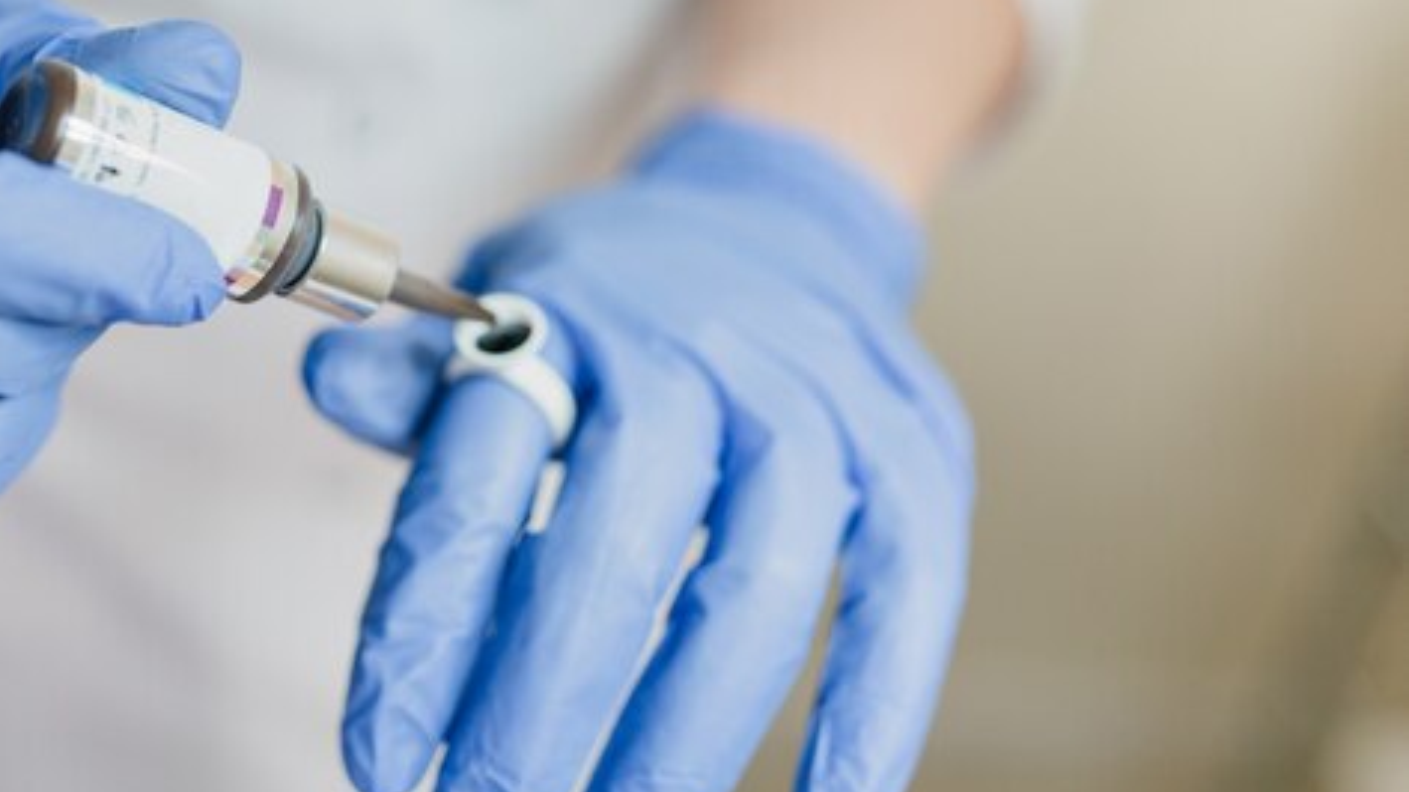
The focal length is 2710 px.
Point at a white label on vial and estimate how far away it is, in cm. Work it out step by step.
Pixel: (168, 165)
Edges: (75, 111), (263, 215)
Size in pixels = sqrt((263 - 75)^2 + (215 - 111)^2) = 215 px
True size: about 3.8 cm
Distance = focal length * true size / size in pixels = 2710 * 3.8 / 215 = 47.9 cm
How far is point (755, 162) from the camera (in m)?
0.65
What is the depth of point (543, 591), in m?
0.55
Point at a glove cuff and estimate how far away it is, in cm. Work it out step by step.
Pixel: (793, 189)
Edges: (665, 129), (921, 254)
Size in pixels = sqrt((921 - 665)^2 + (254 - 129)^2) = 285 px
True size: about 6.8 cm
Distance = focal length * true size / size in pixels = 2710 * 6.8 / 285 = 64.7 cm
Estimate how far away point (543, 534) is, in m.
0.56
